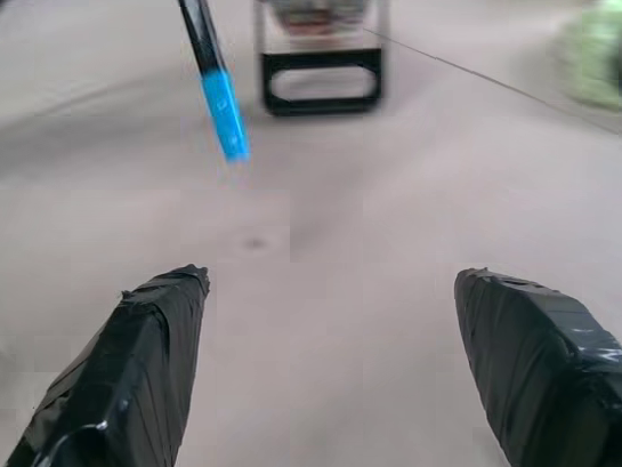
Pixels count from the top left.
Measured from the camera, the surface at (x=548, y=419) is 66 mm away.
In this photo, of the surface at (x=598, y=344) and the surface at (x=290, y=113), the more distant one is the surface at (x=290, y=113).
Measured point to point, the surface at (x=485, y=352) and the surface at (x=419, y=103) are 220 mm apart.
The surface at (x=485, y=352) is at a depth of 87 mm.
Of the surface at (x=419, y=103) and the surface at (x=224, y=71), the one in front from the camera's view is the surface at (x=224, y=71).
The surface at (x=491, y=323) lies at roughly 86 mm from the camera.
